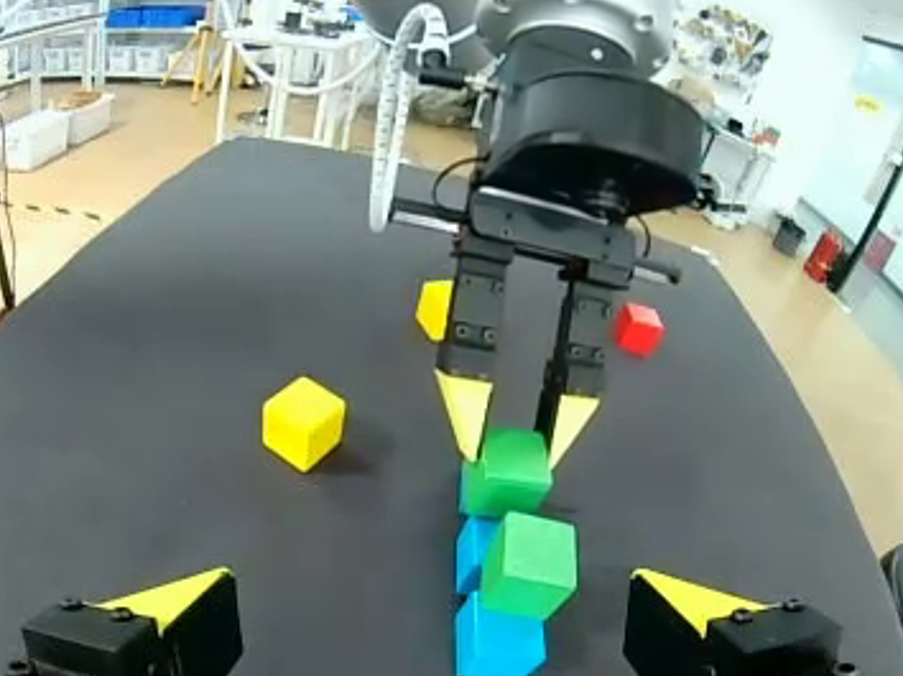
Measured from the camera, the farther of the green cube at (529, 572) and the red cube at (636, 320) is the red cube.
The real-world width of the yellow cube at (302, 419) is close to 41 millimeters.
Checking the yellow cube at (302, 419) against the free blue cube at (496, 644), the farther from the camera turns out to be the yellow cube.
